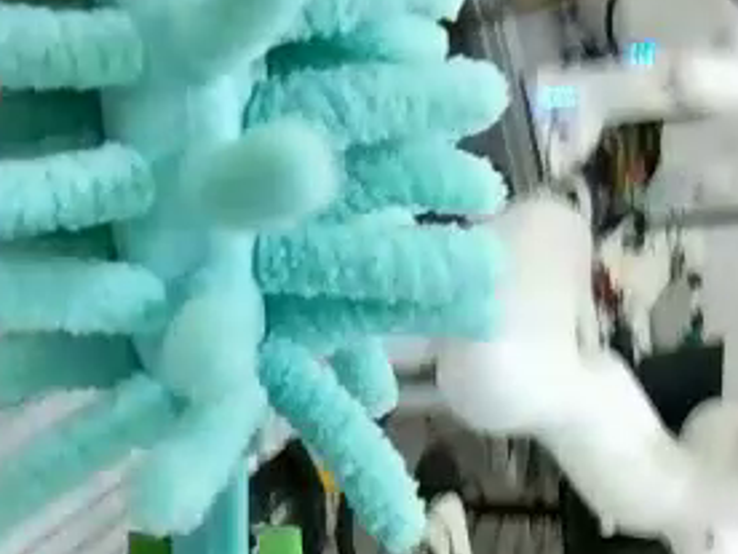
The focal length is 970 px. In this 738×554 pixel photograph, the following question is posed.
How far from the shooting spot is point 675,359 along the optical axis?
2.245 meters

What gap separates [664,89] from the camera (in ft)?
6.154

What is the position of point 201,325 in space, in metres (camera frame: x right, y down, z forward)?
(-0.017, 0.005, 0.099)

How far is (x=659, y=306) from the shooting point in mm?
2503

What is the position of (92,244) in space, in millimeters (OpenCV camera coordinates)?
(-29, -4, 99)

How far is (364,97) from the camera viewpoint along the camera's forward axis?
0.343 ft

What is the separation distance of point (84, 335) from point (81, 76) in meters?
0.029

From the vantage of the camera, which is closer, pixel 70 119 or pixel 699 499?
pixel 70 119

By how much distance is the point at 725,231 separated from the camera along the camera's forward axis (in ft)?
10.729

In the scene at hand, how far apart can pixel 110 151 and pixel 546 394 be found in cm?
78.9

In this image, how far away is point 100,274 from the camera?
0.317ft

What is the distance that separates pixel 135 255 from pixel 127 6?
26 mm

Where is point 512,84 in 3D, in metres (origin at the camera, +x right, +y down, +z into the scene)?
(0.296, -0.391, 1.947)

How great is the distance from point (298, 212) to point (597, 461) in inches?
35.10

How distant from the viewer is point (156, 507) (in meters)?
0.101

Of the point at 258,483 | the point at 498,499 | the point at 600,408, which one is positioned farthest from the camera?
the point at 498,499

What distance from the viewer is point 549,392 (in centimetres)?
85.4

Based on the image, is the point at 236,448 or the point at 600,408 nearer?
the point at 236,448

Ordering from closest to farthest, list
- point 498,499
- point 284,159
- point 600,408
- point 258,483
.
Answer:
1. point 284,159
2. point 600,408
3. point 258,483
4. point 498,499

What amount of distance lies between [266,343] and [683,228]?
2.846 m

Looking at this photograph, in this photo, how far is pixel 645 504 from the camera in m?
0.957

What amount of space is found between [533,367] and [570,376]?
0.055 metres
